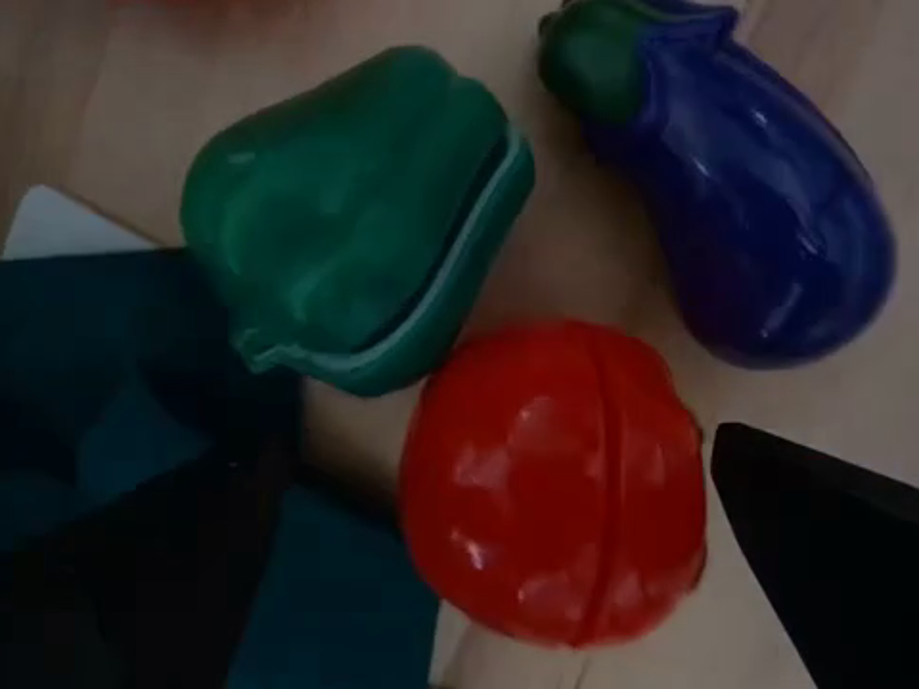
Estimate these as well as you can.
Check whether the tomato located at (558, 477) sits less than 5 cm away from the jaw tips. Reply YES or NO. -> YES.
